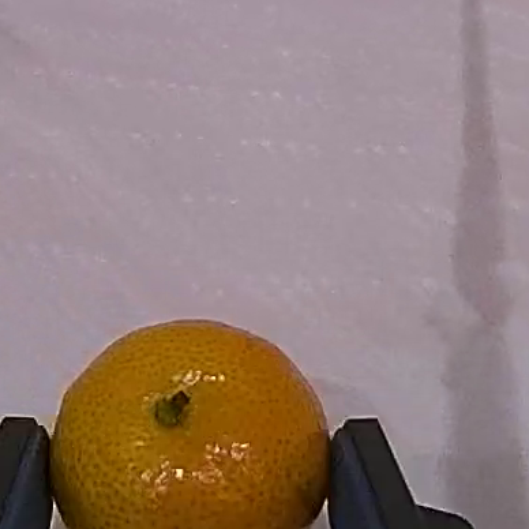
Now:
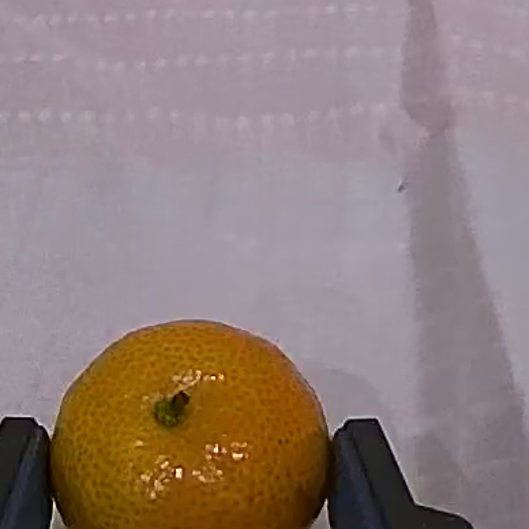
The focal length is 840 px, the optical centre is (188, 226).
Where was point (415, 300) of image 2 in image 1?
hidden
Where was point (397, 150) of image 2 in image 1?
[443, 334]
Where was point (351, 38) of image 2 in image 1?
[400, 189]
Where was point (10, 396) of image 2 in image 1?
out of view
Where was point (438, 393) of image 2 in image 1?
out of view
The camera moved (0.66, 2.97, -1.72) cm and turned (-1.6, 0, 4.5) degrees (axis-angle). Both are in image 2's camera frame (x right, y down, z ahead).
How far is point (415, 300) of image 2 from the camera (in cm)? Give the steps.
Same point in image 1: hidden, so can't triangulate
Depth ≈ 15.7 cm
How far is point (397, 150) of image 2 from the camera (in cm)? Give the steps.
Same point in image 1: (443, 334)
Lens distortion: too large to triangulate
Depth ≈ 17.9 cm
